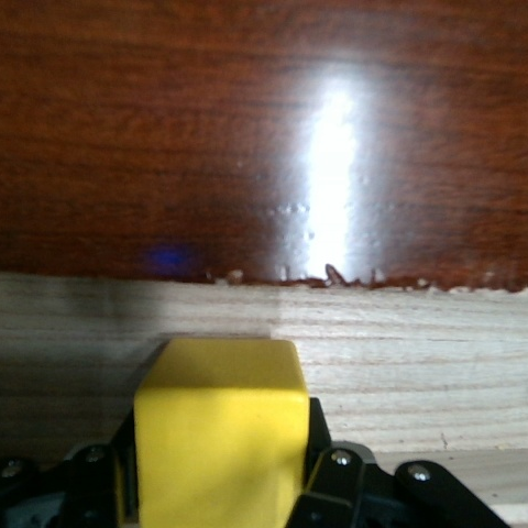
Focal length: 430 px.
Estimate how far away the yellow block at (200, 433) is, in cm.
12.8
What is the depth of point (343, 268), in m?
0.096
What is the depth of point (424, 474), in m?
0.104
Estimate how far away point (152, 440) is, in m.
0.126
